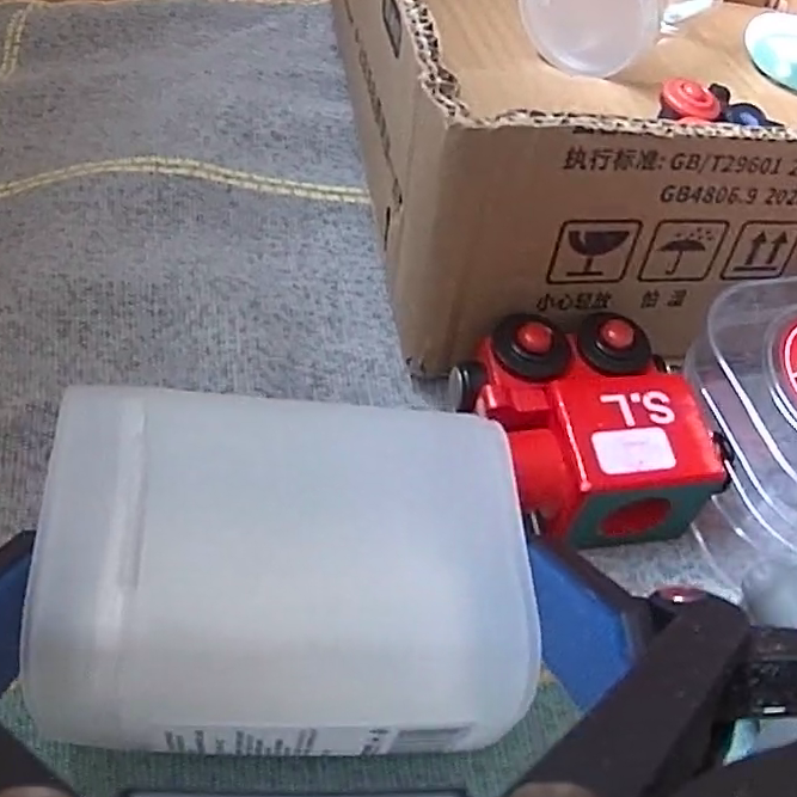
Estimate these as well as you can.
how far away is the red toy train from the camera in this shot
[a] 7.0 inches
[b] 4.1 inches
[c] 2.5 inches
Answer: a
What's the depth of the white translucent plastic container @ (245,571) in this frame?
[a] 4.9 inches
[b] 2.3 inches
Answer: a
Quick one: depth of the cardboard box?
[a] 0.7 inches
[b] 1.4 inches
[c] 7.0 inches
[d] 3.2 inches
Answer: c
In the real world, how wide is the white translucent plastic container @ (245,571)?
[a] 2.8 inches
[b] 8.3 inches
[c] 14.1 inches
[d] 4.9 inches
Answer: a
